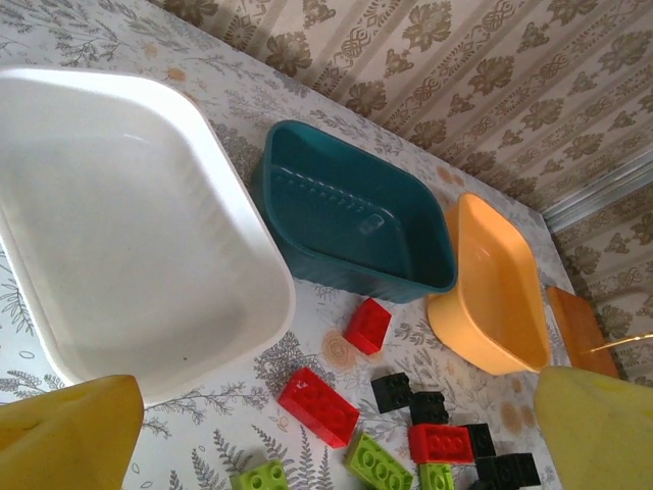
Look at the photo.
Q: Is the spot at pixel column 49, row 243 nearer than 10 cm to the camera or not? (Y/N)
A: N
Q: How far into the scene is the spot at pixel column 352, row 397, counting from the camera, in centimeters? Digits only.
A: 37
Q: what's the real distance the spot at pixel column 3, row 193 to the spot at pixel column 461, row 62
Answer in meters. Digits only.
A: 0.58
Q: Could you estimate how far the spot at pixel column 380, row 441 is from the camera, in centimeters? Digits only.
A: 36
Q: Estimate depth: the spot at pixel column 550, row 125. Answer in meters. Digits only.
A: 0.70
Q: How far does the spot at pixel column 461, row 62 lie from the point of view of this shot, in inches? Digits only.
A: 23
